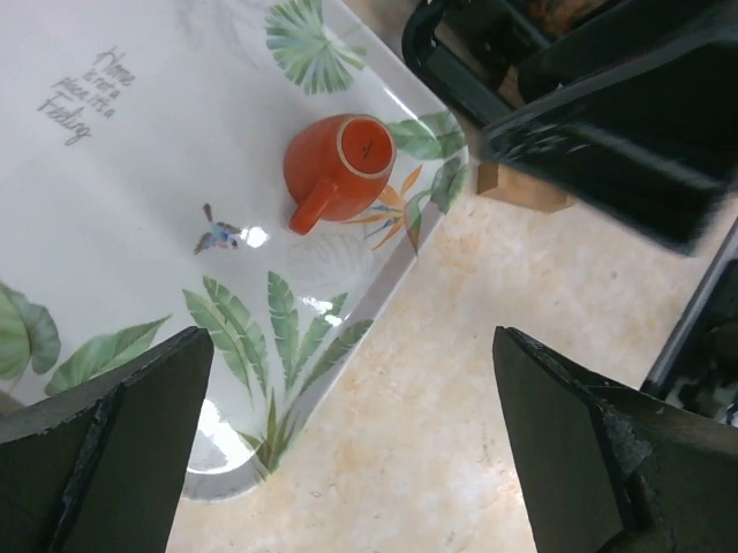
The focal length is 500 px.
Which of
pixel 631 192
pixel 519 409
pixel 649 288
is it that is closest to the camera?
pixel 519 409

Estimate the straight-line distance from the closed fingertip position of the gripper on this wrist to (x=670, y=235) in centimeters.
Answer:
10.5

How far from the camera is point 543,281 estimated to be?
40.9 cm

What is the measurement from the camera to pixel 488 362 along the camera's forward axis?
37.7cm

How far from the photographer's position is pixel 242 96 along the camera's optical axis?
0.31 meters

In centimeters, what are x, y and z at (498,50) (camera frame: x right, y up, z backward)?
(9.3, 16.3, -36.0)

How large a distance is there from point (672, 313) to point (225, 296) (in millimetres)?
409

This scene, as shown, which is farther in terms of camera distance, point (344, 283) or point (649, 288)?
point (649, 288)

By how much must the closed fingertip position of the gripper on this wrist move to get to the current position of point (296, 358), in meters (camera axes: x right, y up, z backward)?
(-0.040, -0.032, -0.162)

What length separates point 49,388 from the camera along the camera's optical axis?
251 mm

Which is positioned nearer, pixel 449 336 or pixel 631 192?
pixel 631 192

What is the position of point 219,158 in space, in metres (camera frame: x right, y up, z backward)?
(-0.092, 0.072, -0.301)

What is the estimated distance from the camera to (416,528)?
33.8cm

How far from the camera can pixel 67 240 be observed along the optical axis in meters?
0.26

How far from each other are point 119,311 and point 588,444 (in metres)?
0.25

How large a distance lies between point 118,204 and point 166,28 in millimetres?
114

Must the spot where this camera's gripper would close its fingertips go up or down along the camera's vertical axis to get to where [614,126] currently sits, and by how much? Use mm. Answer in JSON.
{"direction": "up", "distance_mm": 67}

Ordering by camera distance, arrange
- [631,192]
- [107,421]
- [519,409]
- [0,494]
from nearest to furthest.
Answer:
[0,494] < [107,421] < [519,409] < [631,192]

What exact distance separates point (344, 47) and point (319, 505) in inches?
12.11

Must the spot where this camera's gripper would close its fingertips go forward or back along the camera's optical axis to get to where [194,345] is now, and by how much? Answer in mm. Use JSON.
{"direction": "back", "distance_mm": 19}

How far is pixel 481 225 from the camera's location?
388 mm

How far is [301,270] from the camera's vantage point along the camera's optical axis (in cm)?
31.7

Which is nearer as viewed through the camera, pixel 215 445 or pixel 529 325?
pixel 215 445

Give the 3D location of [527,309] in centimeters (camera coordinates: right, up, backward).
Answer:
(12.5, -2.6, -39.8)

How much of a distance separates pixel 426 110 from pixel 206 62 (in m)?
0.15

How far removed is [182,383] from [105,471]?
0.129ft

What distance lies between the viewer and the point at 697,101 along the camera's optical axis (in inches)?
5.62
